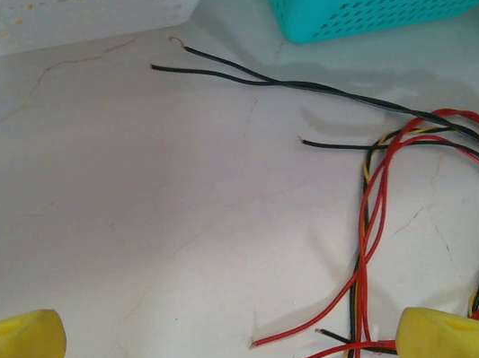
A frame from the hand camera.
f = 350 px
The teal basket at pixel [312, 10] would vanish from the frame earliest under a pan in which direction, right or left?
Answer: left
A hand reaching in from which edge of the photo is less likely to knock the teal basket at pixel [312, 10], left or right?
Answer: left
